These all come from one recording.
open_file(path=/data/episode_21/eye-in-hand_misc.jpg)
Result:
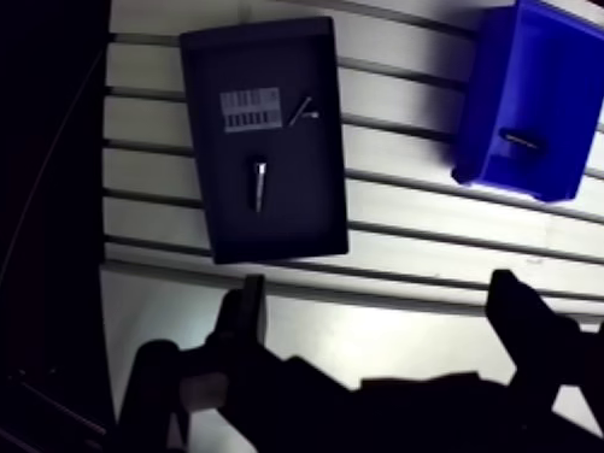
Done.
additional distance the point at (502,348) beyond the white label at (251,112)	10.3 cm
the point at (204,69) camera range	37.7 cm
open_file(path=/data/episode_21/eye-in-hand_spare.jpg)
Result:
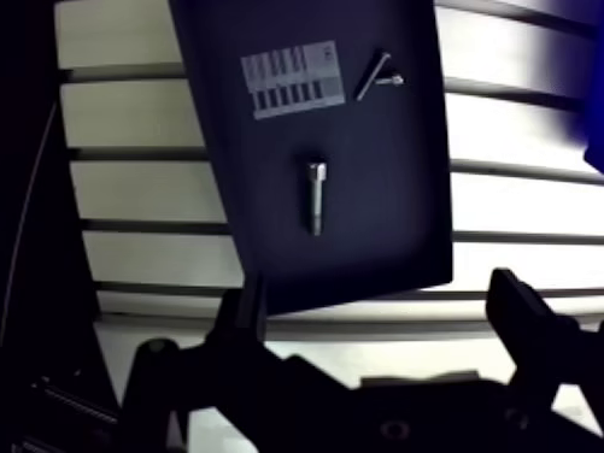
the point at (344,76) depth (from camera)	24.1 cm
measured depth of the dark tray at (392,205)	27.9 cm
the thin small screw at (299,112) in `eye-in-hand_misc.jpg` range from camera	39.0 cm
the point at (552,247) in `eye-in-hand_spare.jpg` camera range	30.7 cm
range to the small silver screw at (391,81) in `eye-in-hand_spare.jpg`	23.6 cm
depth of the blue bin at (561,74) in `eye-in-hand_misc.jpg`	37.3 cm
